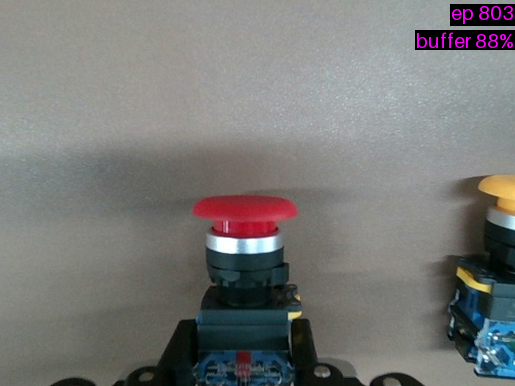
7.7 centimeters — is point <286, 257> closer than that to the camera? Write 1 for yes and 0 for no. 0
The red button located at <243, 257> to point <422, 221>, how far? about 8.2 centimeters
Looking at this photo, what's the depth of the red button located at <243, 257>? about 13.7 centimeters
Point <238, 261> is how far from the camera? about 13.8 centimeters
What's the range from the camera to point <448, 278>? about 17.1 centimeters
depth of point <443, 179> about 16.5 centimeters
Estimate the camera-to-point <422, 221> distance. about 16.8 centimeters
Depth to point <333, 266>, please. about 17.3 centimeters
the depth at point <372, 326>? about 17.6 centimeters
